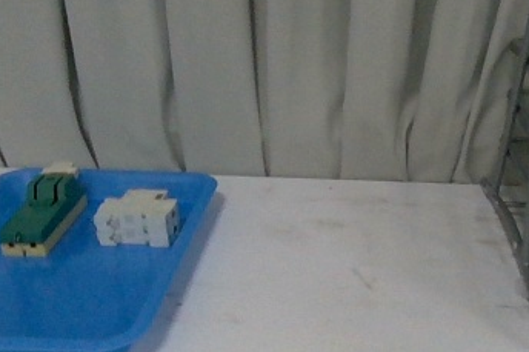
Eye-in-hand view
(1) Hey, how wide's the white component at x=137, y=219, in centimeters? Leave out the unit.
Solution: 8.4
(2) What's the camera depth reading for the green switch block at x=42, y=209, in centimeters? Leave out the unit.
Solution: 64.2
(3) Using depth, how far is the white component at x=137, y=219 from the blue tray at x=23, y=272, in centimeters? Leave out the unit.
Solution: 11.9
